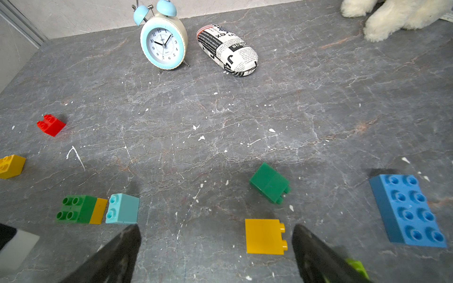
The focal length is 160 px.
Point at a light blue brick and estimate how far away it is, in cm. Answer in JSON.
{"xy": [123, 208], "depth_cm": 19.9}
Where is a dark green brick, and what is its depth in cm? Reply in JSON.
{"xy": [269, 182], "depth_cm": 19.8}
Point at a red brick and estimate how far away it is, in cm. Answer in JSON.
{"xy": [51, 125], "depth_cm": 31.0}
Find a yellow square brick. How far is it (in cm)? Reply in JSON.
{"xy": [264, 236], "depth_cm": 17.4}
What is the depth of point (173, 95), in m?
0.313
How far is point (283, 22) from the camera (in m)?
0.353
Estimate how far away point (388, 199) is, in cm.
16.6
